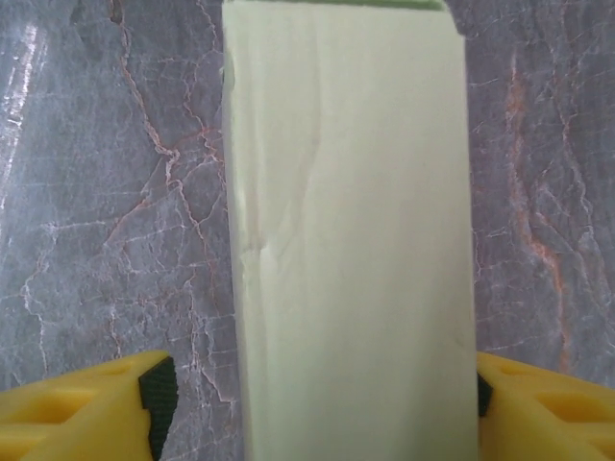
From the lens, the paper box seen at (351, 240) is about 63 millimetres away.
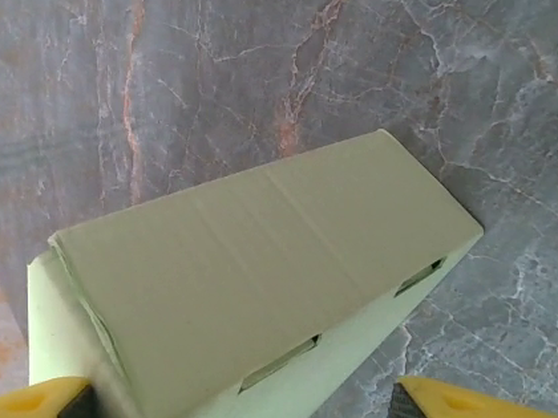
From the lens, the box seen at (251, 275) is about 102 millimetres away.
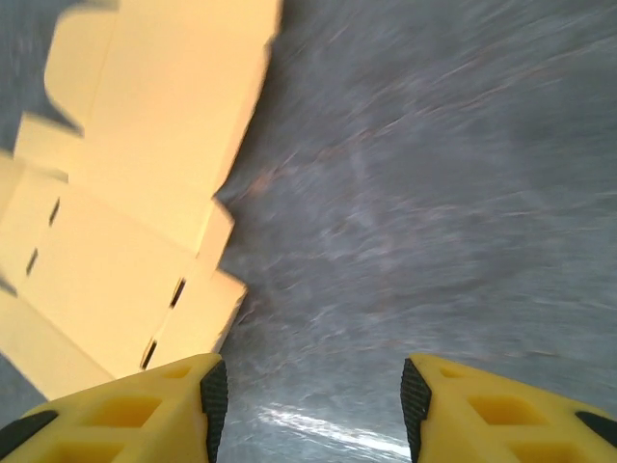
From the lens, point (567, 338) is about 162 millimetres away.
